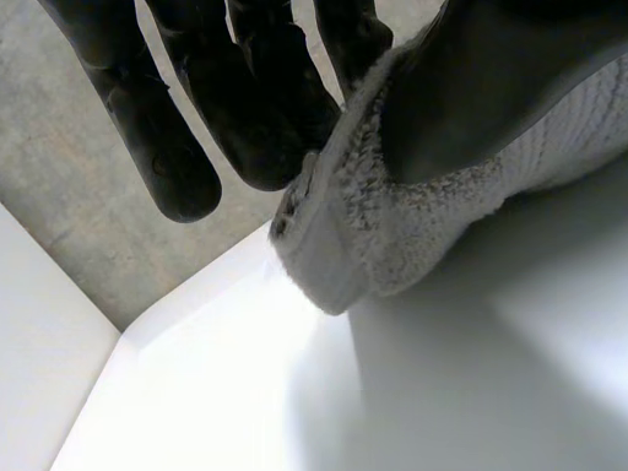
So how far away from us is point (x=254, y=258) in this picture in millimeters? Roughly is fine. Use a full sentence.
From the look of it, point (x=254, y=258) is 507 mm from the camera.
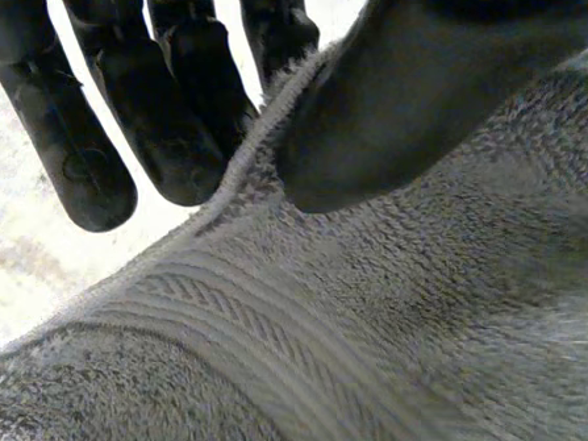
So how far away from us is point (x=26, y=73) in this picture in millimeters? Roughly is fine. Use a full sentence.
From the look of it, point (x=26, y=73) is 118 mm from the camera.
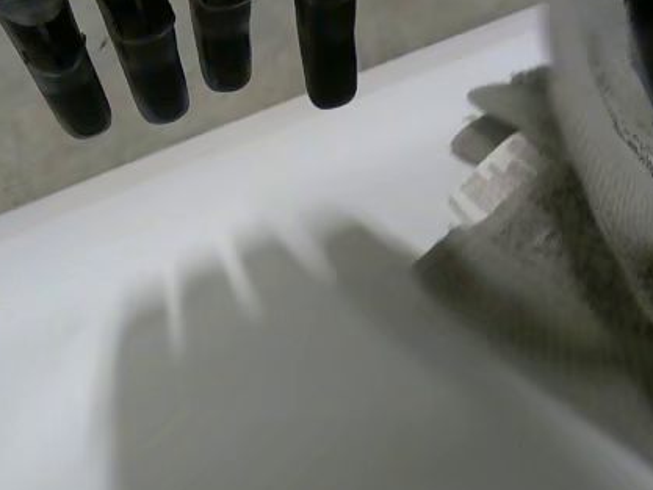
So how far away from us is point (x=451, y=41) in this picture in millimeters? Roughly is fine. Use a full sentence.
From the look of it, point (x=451, y=41) is 592 mm from the camera.
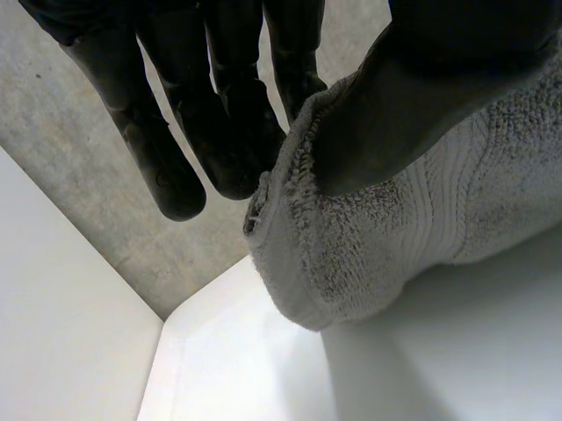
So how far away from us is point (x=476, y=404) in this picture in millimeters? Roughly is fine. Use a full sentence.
From the look of it, point (x=476, y=404) is 202 mm from the camera.
